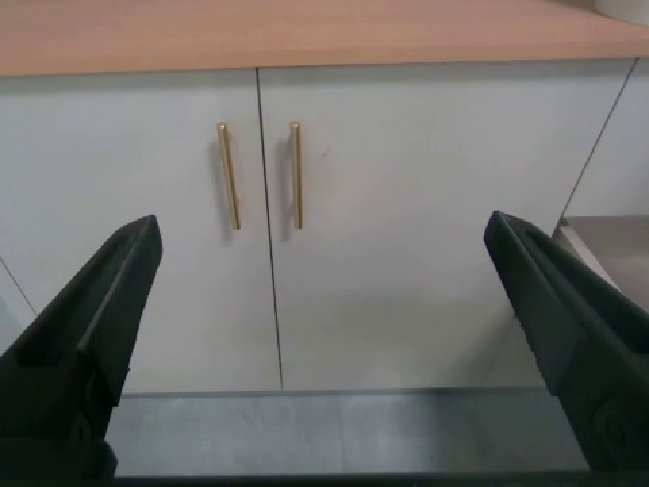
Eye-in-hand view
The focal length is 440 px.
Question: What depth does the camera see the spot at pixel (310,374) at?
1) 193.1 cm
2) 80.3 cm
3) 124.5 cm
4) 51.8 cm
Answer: 2

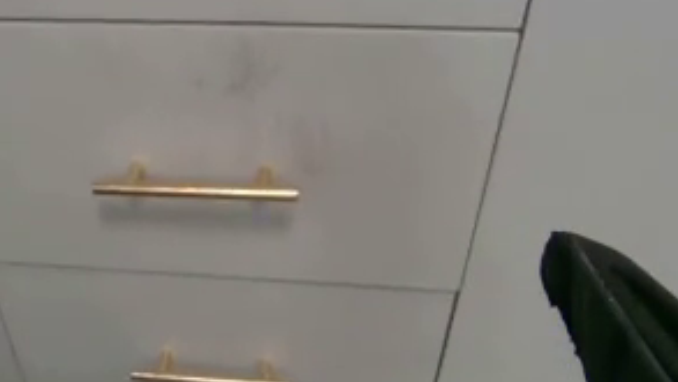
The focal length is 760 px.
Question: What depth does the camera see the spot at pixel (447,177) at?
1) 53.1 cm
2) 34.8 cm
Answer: 1

